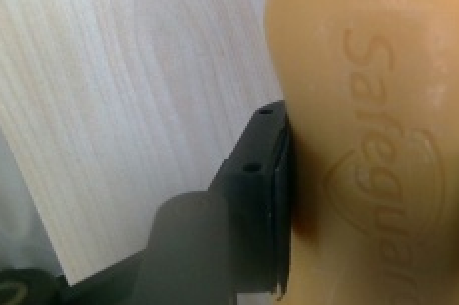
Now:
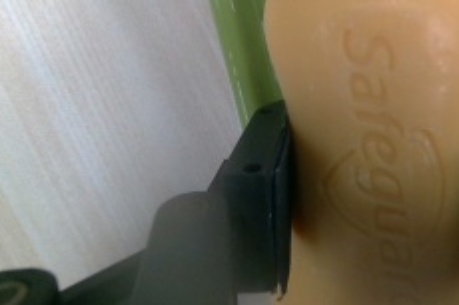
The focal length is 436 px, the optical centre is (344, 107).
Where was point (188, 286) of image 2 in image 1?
on the gripper
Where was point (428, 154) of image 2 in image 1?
moved
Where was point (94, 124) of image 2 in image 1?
out of view
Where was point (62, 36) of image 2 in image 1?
out of view
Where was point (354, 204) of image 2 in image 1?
moved
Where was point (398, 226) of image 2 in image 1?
moved
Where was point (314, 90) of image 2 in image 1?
moved
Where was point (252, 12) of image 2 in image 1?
out of view
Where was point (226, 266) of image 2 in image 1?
on the gripper
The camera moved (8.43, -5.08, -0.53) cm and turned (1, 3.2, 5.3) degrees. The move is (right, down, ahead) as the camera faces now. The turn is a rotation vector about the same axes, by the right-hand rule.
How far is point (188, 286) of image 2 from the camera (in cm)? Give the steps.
In image 1: it moves with the camera, so can't triangulate
Estimated depth ≈ 5.4 cm
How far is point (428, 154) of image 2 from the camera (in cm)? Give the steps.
In image 1: it moved, so can't triangulate
Estimated depth ≈ 7.7 cm
